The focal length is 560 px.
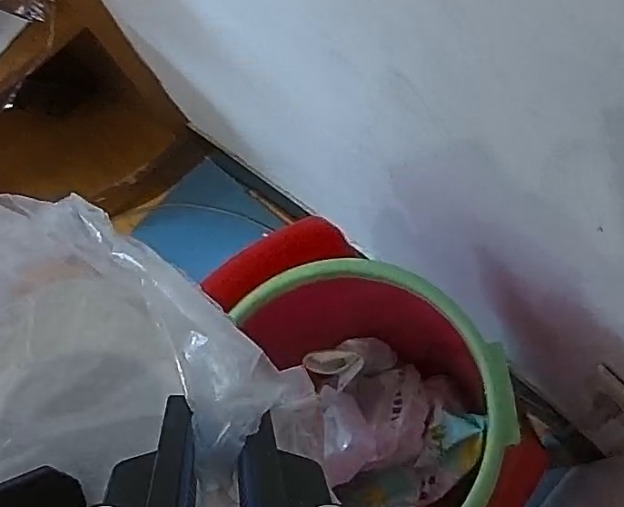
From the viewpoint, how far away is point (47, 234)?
14.0 centimetres

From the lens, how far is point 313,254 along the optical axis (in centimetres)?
46.0

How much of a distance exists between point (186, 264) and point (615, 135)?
0.889 meters

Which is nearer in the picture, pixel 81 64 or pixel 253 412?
pixel 253 412

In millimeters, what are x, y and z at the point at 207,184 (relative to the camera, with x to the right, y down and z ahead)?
(-207, -138, 1103)

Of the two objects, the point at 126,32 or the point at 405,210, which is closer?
the point at 405,210

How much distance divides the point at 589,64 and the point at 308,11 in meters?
0.222

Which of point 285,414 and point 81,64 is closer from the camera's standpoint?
point 285,414

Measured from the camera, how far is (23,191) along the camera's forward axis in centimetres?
109.4

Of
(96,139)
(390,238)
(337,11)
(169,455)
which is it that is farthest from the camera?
(96,139)

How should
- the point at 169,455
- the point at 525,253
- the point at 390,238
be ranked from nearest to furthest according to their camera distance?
the point at 169,455 < the point at 525,253 < the point at 390,238

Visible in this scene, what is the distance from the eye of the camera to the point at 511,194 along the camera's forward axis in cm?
38.7

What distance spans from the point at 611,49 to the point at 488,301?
40.6 centimetres

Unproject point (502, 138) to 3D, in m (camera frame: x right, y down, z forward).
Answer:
(0.124, -0.073, 0.340)

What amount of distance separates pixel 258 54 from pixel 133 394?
45.8 cm

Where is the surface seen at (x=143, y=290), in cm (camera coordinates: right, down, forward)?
(-4.1, 0.9, 13.2)

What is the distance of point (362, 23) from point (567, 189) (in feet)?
0.554

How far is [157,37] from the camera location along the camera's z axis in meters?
0.699

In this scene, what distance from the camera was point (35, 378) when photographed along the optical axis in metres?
0.122

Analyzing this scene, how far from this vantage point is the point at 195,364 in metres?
0.120

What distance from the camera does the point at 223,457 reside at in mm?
109

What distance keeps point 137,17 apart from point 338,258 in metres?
0.476

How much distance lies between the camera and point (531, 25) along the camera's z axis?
0.241 meters
